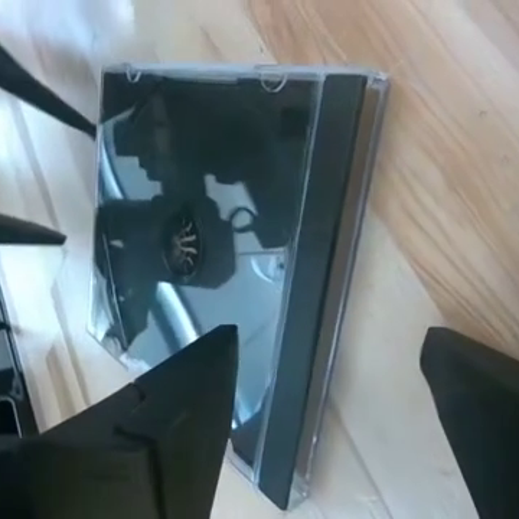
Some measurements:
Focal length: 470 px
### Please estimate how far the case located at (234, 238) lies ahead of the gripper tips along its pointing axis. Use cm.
2.9 cm

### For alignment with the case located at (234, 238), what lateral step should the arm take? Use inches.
1.0 in to the left

